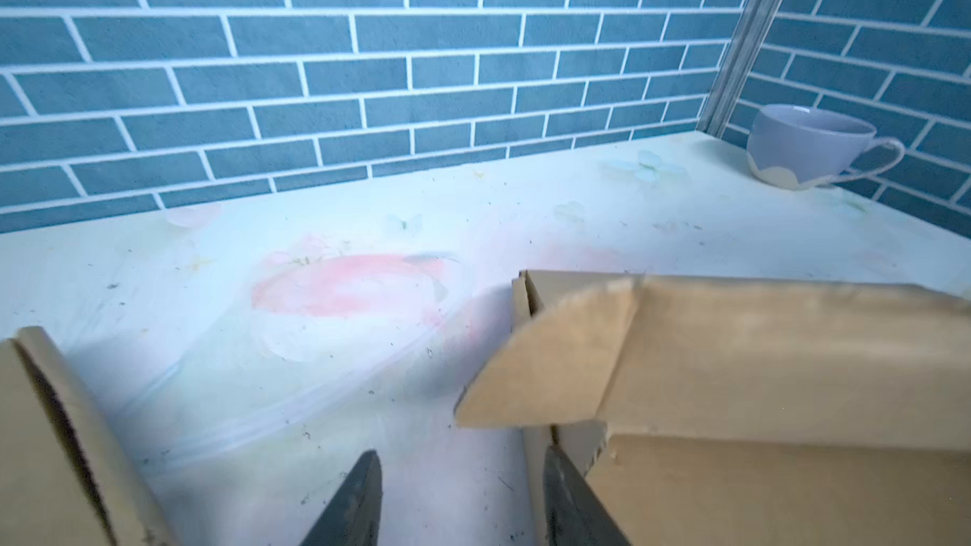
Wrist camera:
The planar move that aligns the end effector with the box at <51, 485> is 160 mm left and 50 mm down.
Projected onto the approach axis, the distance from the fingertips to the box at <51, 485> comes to 29 mm.
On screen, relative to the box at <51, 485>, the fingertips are higher.
